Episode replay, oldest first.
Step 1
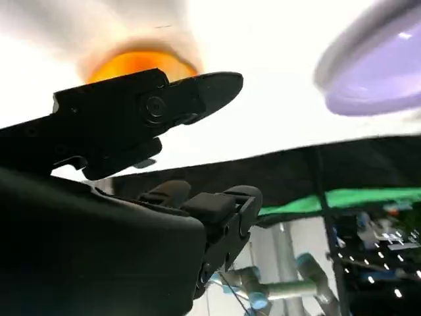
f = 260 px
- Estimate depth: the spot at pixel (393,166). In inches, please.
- Close to 30.9in.
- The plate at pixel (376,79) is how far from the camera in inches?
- The camera is 10.7in from the plate at pixel (376,79).
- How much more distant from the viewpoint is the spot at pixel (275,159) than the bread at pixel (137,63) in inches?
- The spot at pixel (275,159) is farther by 26.5in.
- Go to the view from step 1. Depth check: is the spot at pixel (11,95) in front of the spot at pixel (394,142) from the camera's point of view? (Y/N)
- Y.
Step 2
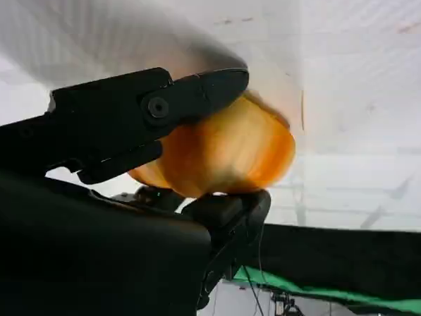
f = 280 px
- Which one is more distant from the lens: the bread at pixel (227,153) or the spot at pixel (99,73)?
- I'd go with the spot at pixel (99,73).
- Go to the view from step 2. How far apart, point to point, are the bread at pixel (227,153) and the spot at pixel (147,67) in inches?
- approx 2.3in
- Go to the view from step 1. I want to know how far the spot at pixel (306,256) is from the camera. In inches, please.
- Maybe 53.4in.
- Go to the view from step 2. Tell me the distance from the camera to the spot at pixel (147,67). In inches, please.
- Roughly 5.3in from the viewpoint.
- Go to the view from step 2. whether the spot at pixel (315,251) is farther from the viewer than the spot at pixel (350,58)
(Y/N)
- Y.
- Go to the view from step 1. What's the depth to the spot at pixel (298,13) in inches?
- Depth: 7.5in.
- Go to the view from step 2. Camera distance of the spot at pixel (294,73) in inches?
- About 4.8in.
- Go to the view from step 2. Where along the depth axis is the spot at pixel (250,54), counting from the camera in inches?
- That's 4.6in.
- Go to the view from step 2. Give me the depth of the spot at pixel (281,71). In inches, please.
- Maybe 4.8in.
